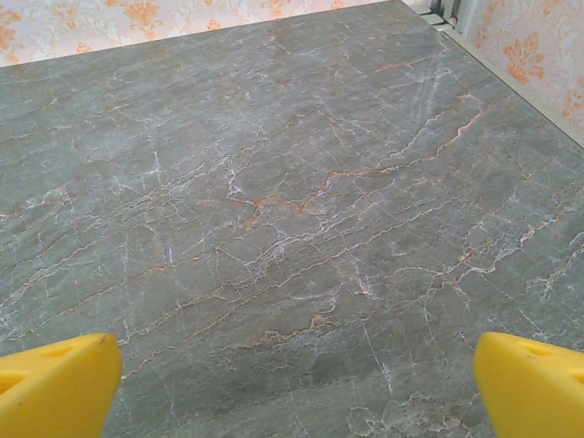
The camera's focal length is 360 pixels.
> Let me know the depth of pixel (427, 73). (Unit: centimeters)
Depth: 29.8 centimeters.
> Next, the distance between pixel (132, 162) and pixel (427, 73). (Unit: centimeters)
Around 24.5 centimeters, point to point.
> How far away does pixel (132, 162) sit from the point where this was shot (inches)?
The depth is 9.8 inches.
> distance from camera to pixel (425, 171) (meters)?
0.225 meters from the camera.
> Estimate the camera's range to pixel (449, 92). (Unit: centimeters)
It's roughly 27.8 centimeters from the lens.
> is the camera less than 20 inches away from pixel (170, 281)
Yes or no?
Yes
